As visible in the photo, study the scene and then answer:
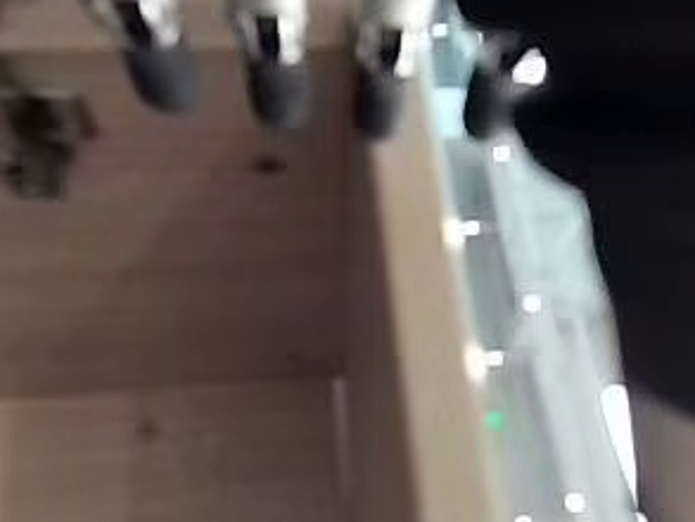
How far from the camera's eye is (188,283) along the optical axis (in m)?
0.309

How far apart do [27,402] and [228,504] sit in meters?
0.144

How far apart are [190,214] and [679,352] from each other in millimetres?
205

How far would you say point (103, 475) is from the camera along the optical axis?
1.455 feet

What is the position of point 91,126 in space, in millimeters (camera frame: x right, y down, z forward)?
(-72, -38, 207)

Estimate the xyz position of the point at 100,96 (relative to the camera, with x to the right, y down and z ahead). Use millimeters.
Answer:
(-66, -44, 195)

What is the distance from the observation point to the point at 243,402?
0.452m

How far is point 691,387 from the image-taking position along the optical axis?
0.077 metres

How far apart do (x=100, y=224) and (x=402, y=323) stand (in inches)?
6.35

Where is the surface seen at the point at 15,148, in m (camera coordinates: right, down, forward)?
(-0.089, -0.030, 0.196)

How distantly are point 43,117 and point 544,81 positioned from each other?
17.1 cm

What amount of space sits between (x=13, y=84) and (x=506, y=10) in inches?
6.59

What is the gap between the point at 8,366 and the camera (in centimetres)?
39.7

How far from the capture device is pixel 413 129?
15.4 centimetres

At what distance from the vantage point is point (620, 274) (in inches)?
2.85

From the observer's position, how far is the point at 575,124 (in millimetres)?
56

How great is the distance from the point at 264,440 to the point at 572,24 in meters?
0.418

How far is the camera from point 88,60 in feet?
0.602
